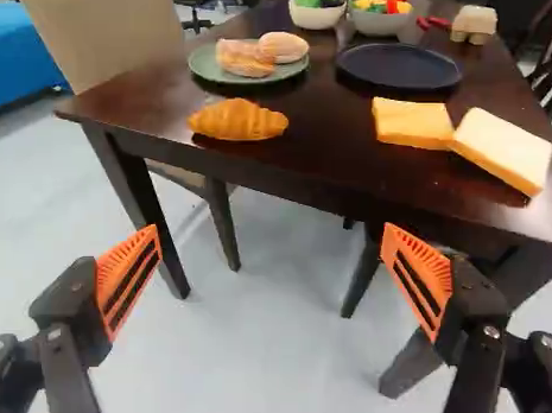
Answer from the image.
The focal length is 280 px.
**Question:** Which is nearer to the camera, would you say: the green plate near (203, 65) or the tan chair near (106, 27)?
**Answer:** the green plate

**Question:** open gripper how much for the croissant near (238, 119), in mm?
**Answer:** 61 mm

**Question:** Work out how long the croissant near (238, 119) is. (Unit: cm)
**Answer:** 14.1 cm

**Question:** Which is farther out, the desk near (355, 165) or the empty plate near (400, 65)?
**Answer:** the empty plate

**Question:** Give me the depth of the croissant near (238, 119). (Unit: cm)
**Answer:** 38.4 cm

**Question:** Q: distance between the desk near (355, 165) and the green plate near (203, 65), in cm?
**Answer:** 39.1 cm

